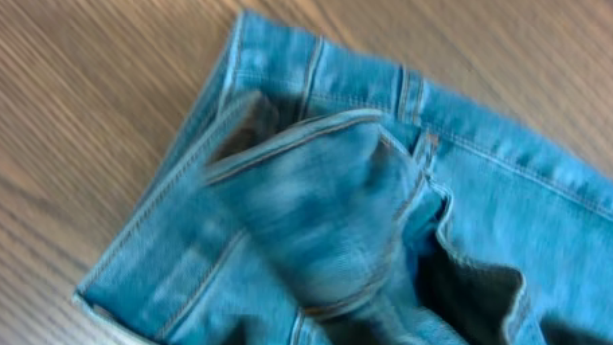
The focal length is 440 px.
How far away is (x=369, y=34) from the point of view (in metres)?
0.223

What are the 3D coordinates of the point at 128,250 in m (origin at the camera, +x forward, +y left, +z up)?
(0.202, 0.083, -0.036)

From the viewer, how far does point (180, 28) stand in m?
0.216

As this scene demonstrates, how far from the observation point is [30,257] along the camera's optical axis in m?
0.212

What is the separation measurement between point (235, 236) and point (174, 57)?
94 mm

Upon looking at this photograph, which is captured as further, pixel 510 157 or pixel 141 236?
pixel 510 157

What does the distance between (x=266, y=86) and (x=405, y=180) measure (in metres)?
0.081

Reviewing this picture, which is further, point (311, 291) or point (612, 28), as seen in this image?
point (612, 28)

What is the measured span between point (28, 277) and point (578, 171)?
11.30 inches

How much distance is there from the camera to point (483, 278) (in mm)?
216

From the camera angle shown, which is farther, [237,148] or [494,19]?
[494,19]

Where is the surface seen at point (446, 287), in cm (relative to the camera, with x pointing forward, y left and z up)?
(21.8, -7.1, -5.8)

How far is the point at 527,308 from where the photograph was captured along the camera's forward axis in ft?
0.734

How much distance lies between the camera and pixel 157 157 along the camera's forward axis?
21.6 cm

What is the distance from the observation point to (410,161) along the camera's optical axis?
20.9 centimetres

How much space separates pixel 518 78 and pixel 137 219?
0.206 metres

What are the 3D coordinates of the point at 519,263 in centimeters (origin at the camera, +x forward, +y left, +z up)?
(22.9, -11.3, -4.8)

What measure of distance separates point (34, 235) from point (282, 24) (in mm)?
161

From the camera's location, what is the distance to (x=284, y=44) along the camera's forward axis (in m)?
0.216

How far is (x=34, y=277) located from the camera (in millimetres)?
212

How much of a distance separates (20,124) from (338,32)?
16.2 centimetres
